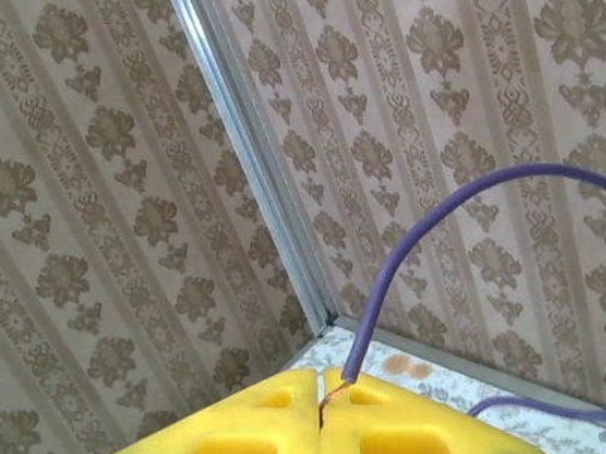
<question>Has the point at (380, 321) got more than 200 cm of space between it and the camera? Return a boolean.</question>
<answer>False</answer>
<question>What distance is there between the point at (380, 321) and the point at (596, 351)? In centimetres, please. Reply in plain English.</question>
<answer>The distance is about 35.2 cm.</answer>
<question>Tell which is farther away: the point at (261, 57) or the point at (596, 351). Reply in plain English.</question>
<answer>The point at (261, 57) sits farther back.</answer>
<question>For this image, is the point at (339, 297) less than 50 cm away from the camera? Return a boolean.</question>
<answer>False</answer>
